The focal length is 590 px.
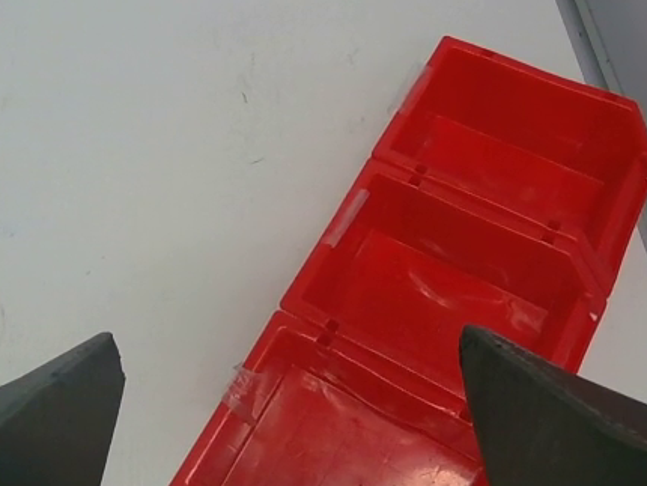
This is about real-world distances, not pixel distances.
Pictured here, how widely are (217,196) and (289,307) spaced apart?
0.16 metres

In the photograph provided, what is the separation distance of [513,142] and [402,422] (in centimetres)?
24.1

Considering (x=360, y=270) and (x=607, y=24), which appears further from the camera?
(x=607, y=24)

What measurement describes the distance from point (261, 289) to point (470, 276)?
0.15 meters

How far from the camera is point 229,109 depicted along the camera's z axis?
51.2 centimetres

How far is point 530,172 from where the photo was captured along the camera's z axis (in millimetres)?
471

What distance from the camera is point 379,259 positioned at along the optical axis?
1.450 feet

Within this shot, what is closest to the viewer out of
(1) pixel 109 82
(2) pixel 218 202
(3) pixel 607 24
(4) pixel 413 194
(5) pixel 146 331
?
(4) pixel 413 194

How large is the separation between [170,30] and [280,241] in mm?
248

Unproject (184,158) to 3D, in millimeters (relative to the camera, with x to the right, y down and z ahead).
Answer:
(-117, -70, 489)

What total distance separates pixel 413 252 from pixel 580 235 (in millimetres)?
120

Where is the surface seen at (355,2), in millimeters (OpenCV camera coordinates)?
(30, -226, 565)

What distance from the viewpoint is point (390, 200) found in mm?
405

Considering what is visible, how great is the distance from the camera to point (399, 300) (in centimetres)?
42.8

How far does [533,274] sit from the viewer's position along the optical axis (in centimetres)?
39.2

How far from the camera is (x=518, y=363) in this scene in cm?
11.5

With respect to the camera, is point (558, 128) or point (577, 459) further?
point (558, 128)

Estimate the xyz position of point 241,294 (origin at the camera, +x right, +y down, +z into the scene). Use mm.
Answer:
(-61, 38, 434)

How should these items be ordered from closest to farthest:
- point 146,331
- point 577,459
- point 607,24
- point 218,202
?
point 577,459 → point 146,331 → point 218,202 → point 607,24

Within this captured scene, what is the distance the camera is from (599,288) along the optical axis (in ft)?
1.25

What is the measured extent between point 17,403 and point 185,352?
32.9 cm

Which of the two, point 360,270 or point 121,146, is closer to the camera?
point 360,270

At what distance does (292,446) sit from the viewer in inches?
14.99
